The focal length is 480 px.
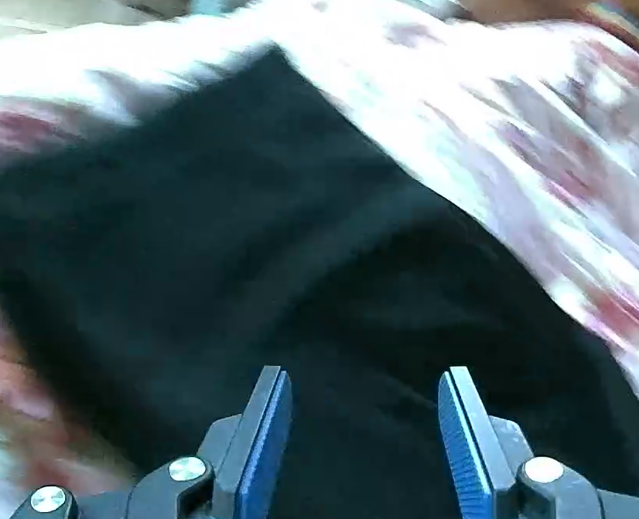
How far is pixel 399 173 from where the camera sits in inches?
9.94

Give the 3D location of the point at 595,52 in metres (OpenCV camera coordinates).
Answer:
(0.807, -0.618, 1.140)

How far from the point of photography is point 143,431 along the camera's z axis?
0.139 meters

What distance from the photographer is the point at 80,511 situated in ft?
0.225

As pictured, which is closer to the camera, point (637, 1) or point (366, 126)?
point (366, 126)

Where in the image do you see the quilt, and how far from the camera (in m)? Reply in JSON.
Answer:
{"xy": [607, 192], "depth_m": 0.602}

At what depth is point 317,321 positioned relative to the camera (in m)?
0.188

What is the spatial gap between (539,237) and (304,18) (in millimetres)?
405

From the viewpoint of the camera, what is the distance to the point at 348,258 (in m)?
0.210

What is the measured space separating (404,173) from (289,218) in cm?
8.2

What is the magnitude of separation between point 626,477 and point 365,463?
0.614ft

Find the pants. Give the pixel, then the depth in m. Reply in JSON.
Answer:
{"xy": [259, 238], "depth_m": 0.194}

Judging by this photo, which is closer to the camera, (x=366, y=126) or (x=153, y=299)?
(x=153, y=299)

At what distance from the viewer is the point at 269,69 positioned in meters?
0.256

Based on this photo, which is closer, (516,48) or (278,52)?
(278,52)

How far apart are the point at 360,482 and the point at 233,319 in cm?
7.5

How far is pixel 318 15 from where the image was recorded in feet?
1.872

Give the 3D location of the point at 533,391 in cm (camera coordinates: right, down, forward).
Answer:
(11.9, 7.5, 24.1)

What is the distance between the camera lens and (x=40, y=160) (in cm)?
16.4
